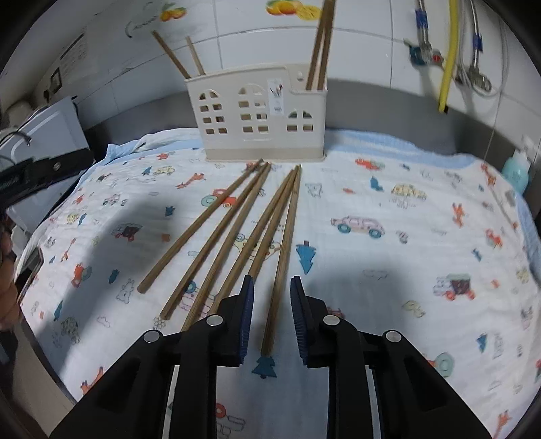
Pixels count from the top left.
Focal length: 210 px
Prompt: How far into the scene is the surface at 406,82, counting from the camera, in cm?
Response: 26.3

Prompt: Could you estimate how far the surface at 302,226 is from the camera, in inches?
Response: 8.0

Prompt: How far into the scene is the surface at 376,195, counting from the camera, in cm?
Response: 22.9

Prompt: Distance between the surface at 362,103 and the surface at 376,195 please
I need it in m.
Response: 0.213

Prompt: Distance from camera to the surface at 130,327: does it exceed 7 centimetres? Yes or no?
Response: yes

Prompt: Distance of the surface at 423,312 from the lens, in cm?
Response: 12.8

